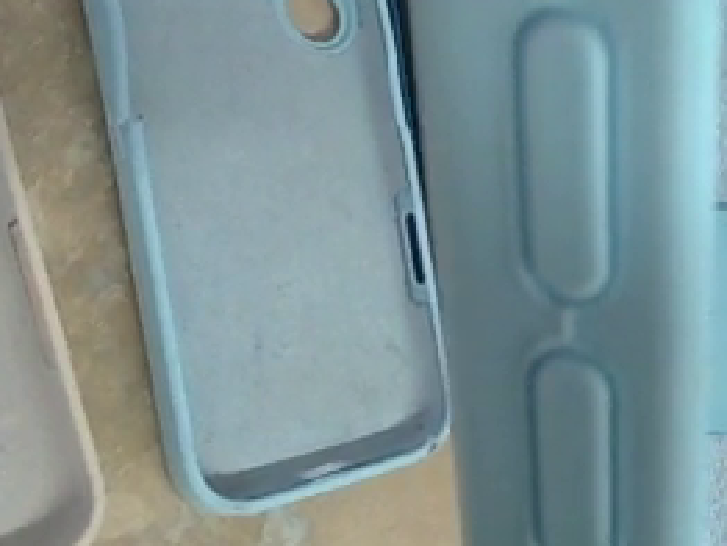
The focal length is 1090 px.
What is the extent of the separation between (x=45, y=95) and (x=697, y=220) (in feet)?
0.720

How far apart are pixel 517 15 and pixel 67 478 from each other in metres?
0.207

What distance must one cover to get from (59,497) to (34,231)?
5.5 cm

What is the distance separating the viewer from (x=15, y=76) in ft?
0.801

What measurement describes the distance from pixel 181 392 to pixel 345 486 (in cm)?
5.4

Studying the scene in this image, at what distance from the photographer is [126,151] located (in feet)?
0.807

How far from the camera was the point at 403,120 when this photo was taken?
0.940 ft

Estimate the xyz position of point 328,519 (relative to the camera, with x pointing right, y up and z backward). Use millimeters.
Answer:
(-8, -61, -273)

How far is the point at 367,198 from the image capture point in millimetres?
285

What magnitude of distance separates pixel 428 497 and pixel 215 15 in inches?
5.26

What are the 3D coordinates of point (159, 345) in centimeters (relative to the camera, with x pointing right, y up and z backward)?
(-4.3, -1.6, -24.5)

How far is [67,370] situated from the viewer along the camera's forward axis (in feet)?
0.758

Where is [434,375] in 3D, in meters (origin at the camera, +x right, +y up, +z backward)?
(0.019, -0.027, -0.289)

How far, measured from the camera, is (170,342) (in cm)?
24.4

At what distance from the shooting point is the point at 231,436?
0.257 metres

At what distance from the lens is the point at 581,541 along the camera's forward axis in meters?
0.051

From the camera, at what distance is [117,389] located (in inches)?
9.74
